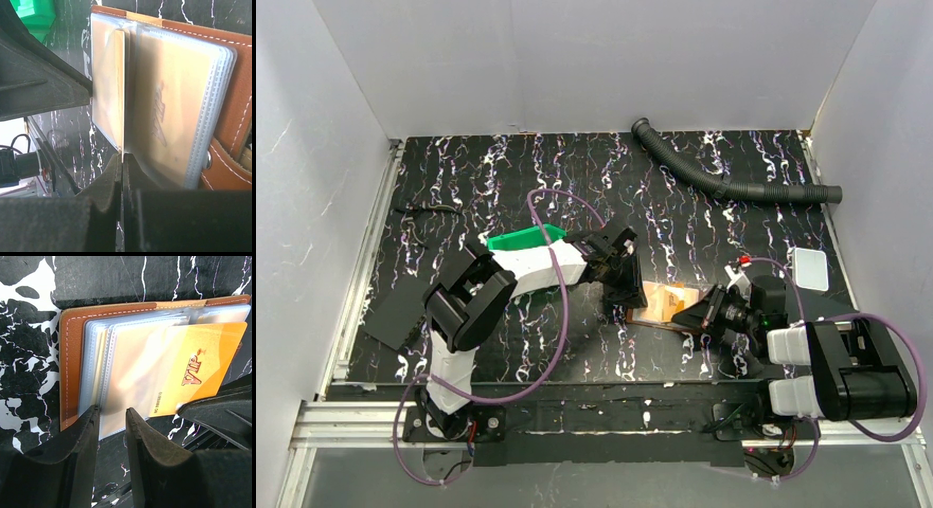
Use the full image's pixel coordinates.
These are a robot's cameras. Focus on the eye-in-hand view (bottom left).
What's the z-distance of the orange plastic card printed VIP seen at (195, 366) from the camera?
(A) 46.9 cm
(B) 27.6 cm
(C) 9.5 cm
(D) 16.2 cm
D
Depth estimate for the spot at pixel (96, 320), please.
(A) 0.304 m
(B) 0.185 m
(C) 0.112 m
C
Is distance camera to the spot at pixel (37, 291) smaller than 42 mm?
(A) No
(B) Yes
A
